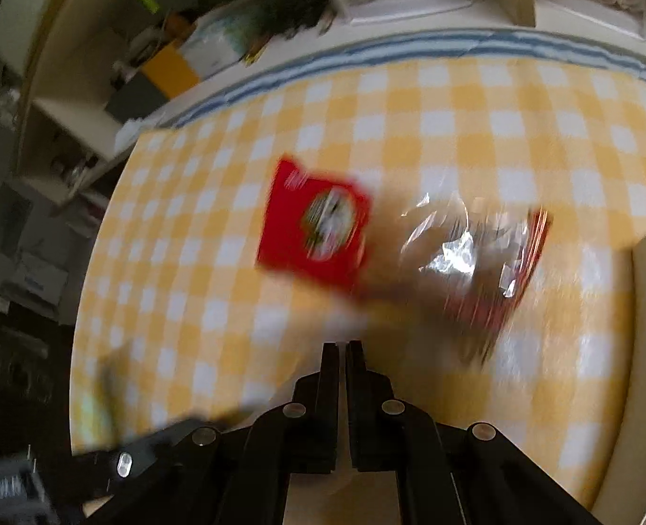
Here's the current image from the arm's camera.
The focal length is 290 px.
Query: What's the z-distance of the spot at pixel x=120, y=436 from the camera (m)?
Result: approximately 0.164 metres
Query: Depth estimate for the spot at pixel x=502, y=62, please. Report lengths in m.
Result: approximately 0.123 metres
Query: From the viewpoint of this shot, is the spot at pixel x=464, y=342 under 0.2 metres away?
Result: yes
